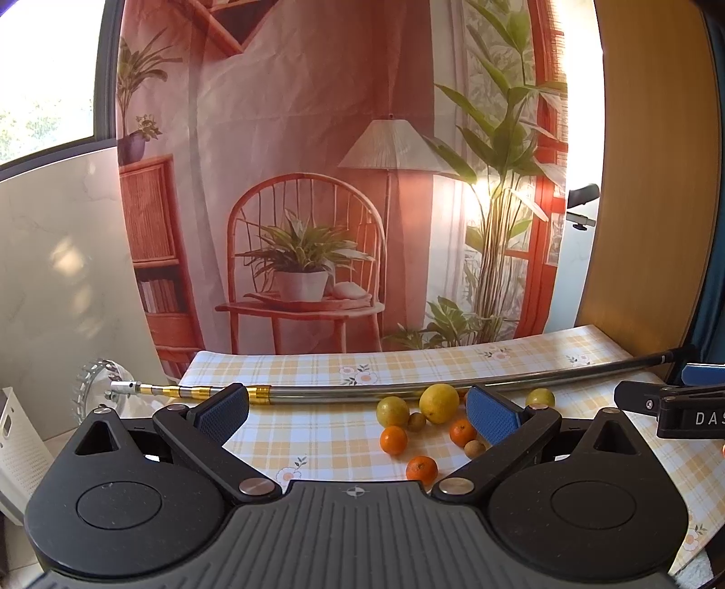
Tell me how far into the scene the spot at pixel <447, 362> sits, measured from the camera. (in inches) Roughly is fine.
24 in
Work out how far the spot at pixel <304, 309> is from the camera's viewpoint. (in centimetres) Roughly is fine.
91 cm
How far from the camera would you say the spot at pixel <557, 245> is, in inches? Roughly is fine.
32 in
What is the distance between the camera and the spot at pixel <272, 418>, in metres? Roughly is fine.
0.47 m
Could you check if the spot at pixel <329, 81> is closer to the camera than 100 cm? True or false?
true
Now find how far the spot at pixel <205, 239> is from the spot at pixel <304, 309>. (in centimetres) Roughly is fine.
33 cm
